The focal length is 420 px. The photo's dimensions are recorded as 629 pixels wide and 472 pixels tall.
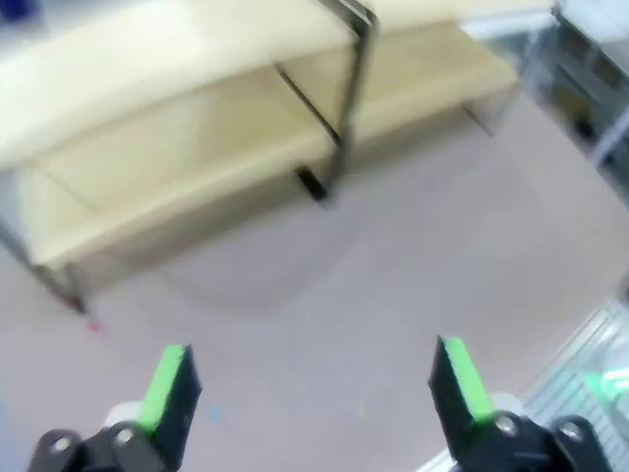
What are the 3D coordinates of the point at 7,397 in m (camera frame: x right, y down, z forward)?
(-0.452, 0.239, 0.473)

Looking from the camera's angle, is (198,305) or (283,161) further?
(198,305)

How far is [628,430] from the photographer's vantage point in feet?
2.217

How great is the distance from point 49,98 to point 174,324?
0.356m

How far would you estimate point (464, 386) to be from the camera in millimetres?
109

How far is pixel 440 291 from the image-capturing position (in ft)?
2.062

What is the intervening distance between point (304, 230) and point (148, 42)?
378 millimetres

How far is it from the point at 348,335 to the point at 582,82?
2.819 metres

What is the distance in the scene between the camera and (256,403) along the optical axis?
52.8 cm

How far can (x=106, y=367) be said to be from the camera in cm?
52.3

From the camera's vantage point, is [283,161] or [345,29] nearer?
[345,29]

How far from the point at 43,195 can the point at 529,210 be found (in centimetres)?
79.2

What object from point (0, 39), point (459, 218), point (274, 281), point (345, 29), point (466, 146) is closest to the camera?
point (345, 29)

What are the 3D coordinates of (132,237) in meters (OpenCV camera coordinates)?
(-0.285, 0.002, 0.620)

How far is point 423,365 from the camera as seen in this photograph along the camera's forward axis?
22.65 inches

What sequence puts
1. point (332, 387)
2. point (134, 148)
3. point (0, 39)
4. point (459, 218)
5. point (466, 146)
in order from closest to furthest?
1. point (134, 148)
2. point (332, 387)
3. point (459, 218)
4. point (466, 146)
5. point (0, 39)

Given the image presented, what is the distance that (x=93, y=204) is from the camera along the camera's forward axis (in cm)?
46.5

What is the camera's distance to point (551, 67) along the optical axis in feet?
7.493

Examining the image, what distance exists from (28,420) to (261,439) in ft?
1.125

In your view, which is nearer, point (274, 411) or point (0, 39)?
point (274, 411)

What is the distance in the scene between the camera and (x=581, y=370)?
735 millimetres

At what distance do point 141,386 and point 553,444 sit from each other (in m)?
0.549

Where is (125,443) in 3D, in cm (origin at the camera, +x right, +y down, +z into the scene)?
(-4.5, 5.0, 8.6)
